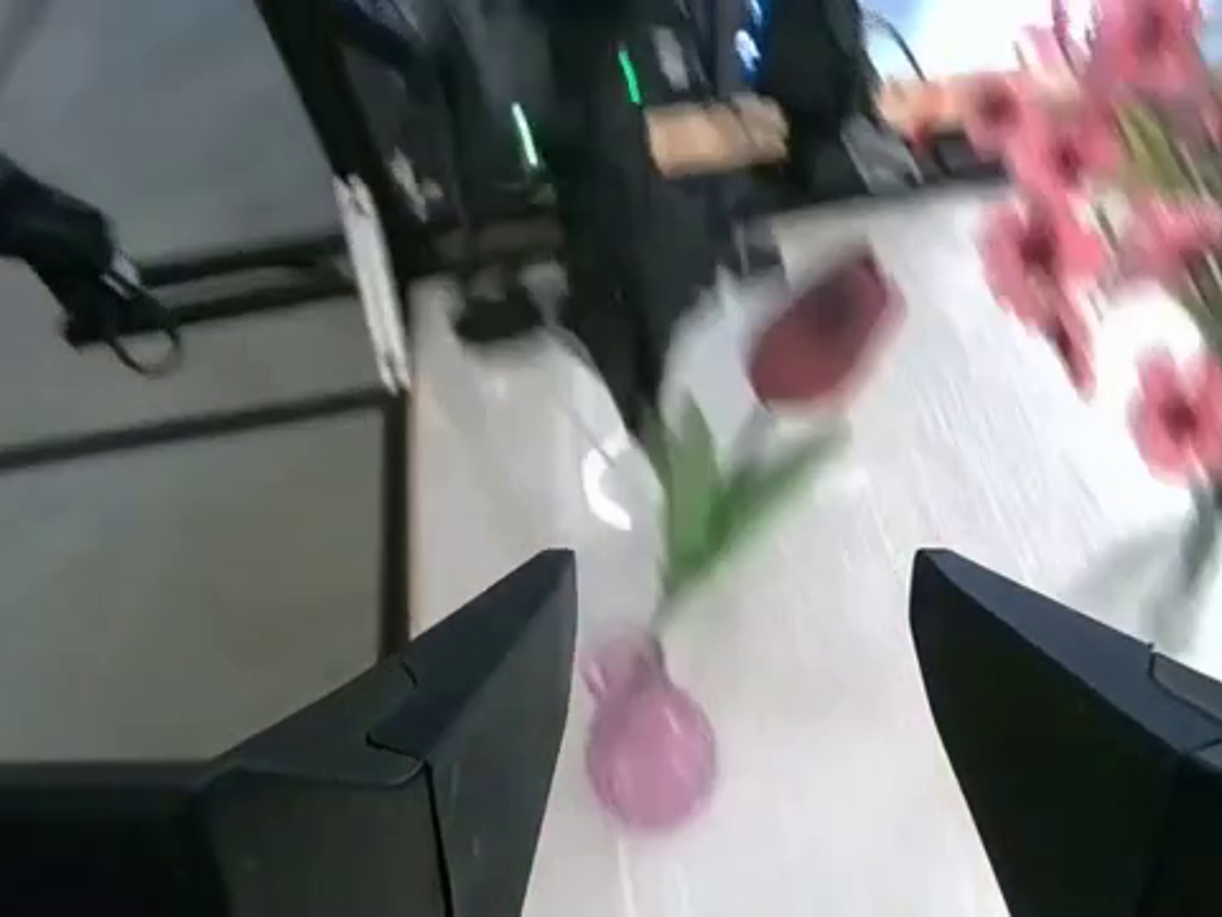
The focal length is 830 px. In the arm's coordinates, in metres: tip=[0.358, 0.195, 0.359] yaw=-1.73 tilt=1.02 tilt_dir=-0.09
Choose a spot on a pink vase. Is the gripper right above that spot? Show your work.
Pink vase: pixel (653, 750)
Going straight down, the gripper lands: below the image
Gap right in the image ≈ -0.062 m
Gap up in the image ≈ 0.080 m
Image right, in the arm's axes = (cos(yaw), sin(yaw)) = (cos(-1.73), sin(-1.73)) = (-0.159, -0.987)
Image up, in the arm's axes = (-sin(yaw), cos(yaw)) = (0.987, -0.159)
Move = gap right · image right + gap up · image up = -0.062 · (-0.159, -0.987) + 0.080 · (0.987, -0.159) = (0.089, 0.048) m
New position = tip + move = (0.358, 0.195) + (0.089, 0.048) = (0.447, 0.243) m
Length of the move = √(0.089² + 0.048²) = 0.101 m
Lined up (within 0.02 m)? 0.101 ≥ 0.02, so no
